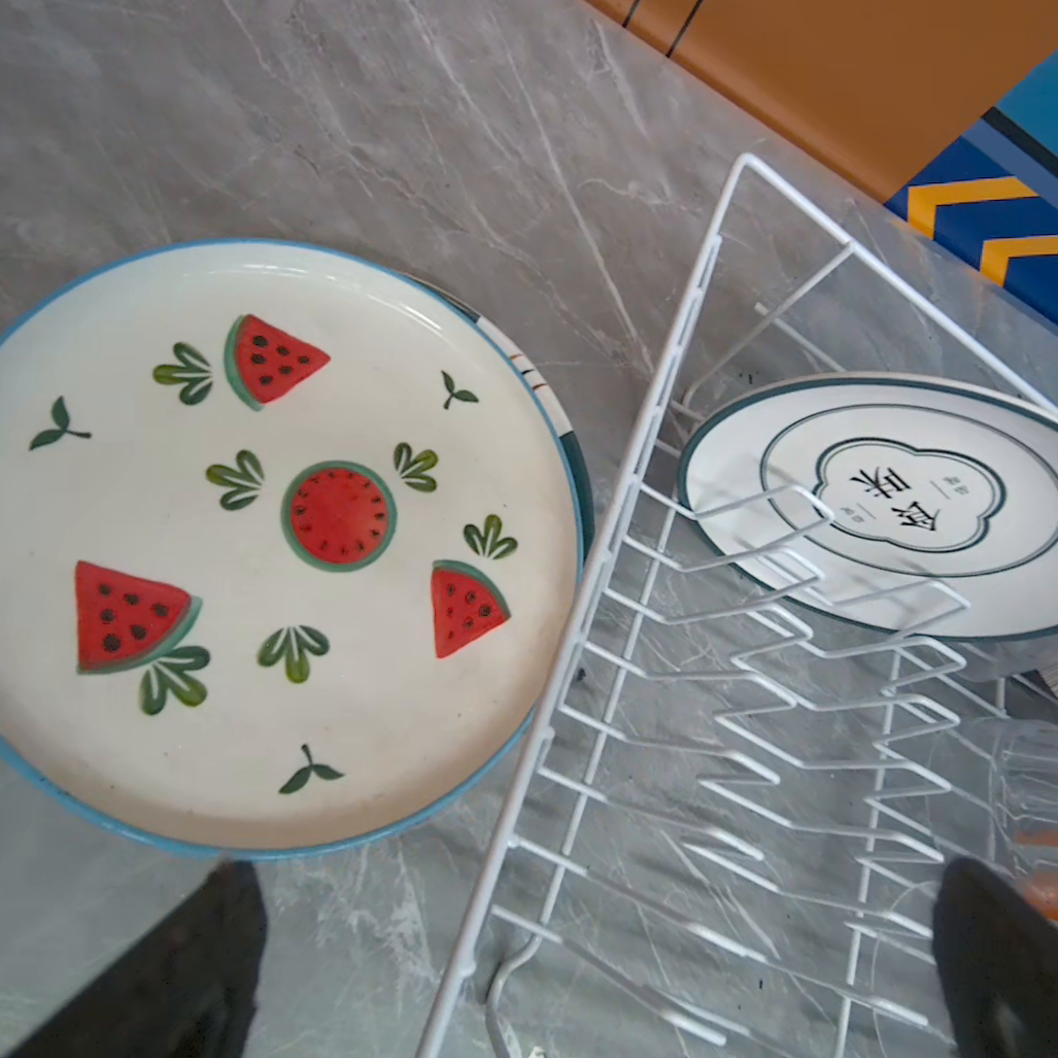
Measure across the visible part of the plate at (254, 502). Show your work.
True size ≈ 19.8 cm
Edge pixels: (150, 840), (337, 252)
Size in pixels = √((337 − 150)² + (840 − 252)²) = 617 px
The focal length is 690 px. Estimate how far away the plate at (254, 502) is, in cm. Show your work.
Depth = focal length × true size / size in pixels = 690 × 19.8 / 617 = 22.1 cm
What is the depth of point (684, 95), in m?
0.455
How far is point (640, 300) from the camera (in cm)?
38.9
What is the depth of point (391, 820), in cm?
22.0
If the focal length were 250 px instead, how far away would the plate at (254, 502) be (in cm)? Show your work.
Depth = focal length × true size / size in pixels = 250 × 19.8 / 617 = 8.0 cm
